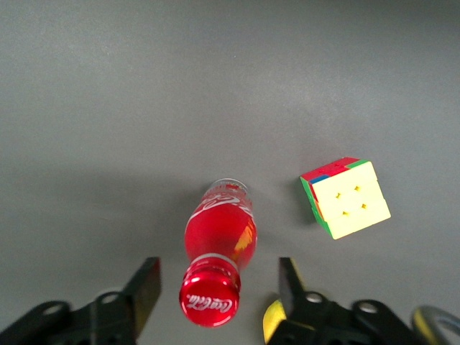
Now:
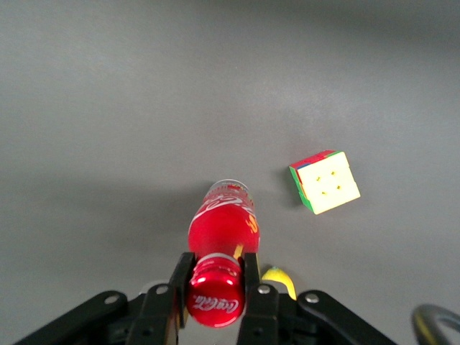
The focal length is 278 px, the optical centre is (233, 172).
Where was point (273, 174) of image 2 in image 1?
[280, 186]
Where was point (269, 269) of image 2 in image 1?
[276, 300]
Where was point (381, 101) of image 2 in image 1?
[414, 97]
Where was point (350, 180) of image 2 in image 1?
[378, 197]
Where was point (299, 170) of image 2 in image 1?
[314, 185]
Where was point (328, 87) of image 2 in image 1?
[349, 79]
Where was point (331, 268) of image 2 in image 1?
[350, 297]
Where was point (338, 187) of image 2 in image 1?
[364, 205]
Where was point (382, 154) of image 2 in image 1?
[413, 162]
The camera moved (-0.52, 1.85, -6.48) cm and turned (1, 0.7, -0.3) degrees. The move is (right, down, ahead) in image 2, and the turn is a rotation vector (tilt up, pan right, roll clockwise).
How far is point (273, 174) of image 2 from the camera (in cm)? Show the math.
In image 1: (280, 186)
Lens distortion: small
Without the rotation = (280, 186) rotated by (-1, -0.7, 0.3) degrees = (276, 191)
Disparity in y = 191 - 174 = 17 px
Pixels from centre = 191 - 172 = 19 px
Depth = (focal length * move down - pixels from centre * move ahead) / disparity = (278 * 1.85 - 19 * (-6.48)) / 17 = (514.3 - (-123.12)) / 17 = 637.42 / 17 = 37.5 cm
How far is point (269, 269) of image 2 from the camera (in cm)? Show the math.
In image 1: (276, 300)
Lens distortion: small
Without the rotation = (276, 300) rotated by (-1, -0.7, 0.3) degrees = (272, 306)
Disparity in y = 306 - 269 = 37 px
Pixels from centre = 306 - 172 = 134 px
Depth = (focal length * move down - pixels from centre * move ahead) / disparity = (278 * 1.85 - 134 * (-6.48)) / 37 = (514.3 - (-868.32)) / 37 = 1382.62 / 37 = 37.4 cm
